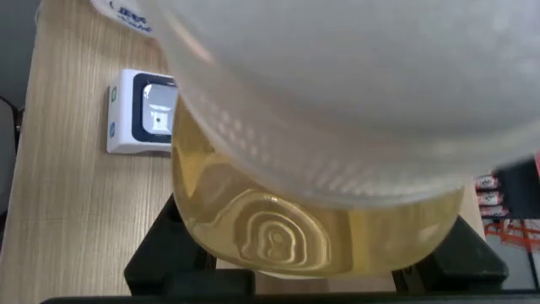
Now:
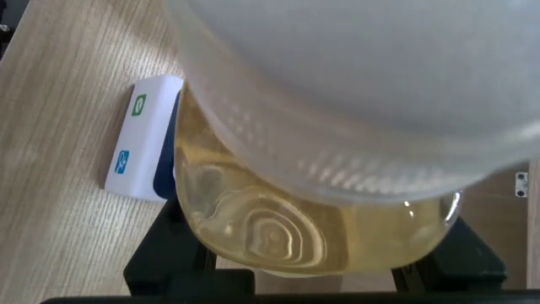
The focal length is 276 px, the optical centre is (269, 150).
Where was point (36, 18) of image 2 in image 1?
[42, 60]
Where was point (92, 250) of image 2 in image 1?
[110, 193]
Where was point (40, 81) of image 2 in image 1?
[53, 96]
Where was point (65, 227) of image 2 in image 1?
[90, 180]
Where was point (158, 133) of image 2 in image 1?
[127, 106]
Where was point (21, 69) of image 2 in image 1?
[42, 91]
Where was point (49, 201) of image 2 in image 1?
[77, 165]
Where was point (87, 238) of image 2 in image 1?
[105, 186]
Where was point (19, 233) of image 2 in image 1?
[65, 184]
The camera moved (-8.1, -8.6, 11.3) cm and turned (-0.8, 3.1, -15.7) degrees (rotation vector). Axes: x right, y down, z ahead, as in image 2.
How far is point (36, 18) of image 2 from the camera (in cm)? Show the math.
Same point in image 1: (42, 60)
Lens distortion: small
Corrected for the turn = (42, 60) rotated by (0.8, -3.1, 15.7) degrees = (50, -12)
Parallax in y = -12 - 18 = -30 px
Pixels from centre = -12 - 150 = -162 px
Depth = (focal length * move down - pixels from centre * move ahead) / parallax = (276 * (-8.6) - (-162) * 11.3) / (-30) = (-2373.6 - (-1830.6)) / (-30) = -543 / (-30) = 18.1 cm
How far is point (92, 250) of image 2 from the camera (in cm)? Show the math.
Same point in image 1: (110, 193)
Lens distortion: small
Corrected for the turn = (110, 193) rotated by (0.8, -3.1, 15.7) degrees = (84, 142)
Parallax in y = 142 - 250 = -108 px
Pixels from centre = 142 - 150 = -8 px
Depth = (focal length * move down - pixels from centre * move ahead) / parallax = (276 * (-8.6) - (-8) * 11.3) / (-108) = (-2373.6 - (-90.4)) / (-108) = -2283.2 / (-108) = 21.1 cm
